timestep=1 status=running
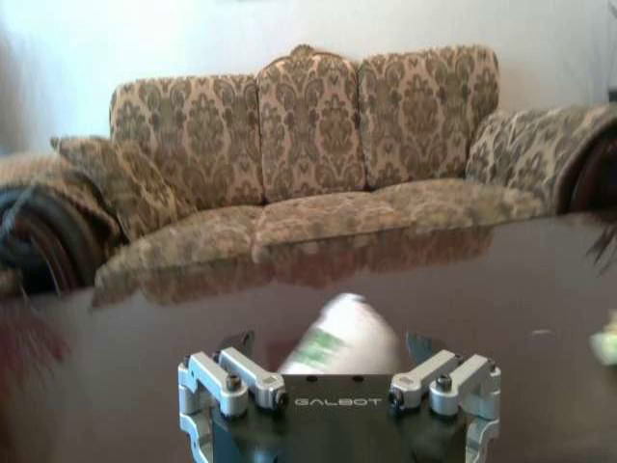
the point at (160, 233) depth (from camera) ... 1144 mm.
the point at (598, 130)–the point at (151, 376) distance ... 1385 mm.
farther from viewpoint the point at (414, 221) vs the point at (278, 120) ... The point at (278, 120).
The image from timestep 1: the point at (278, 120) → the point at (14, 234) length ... 1060 mm.
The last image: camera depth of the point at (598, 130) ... 1040 mm.
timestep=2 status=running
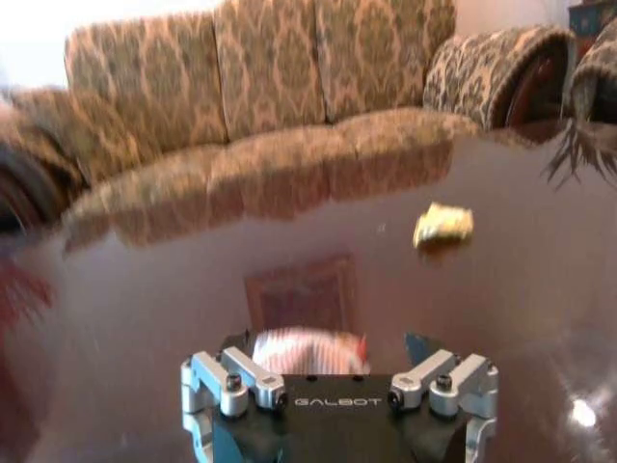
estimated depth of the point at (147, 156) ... 1437 mm.
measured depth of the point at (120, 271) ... 475 mm.
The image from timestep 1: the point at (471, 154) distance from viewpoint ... 1565 mm.
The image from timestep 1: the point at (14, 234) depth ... 1002 mm.
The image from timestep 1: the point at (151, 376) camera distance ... 368 mm.
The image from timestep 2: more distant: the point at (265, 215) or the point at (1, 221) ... The point at (1, 221).
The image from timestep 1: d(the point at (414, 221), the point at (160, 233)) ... 910 mm.
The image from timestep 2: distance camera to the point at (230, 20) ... 1561 mm.
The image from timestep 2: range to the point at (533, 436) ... 186 mm.
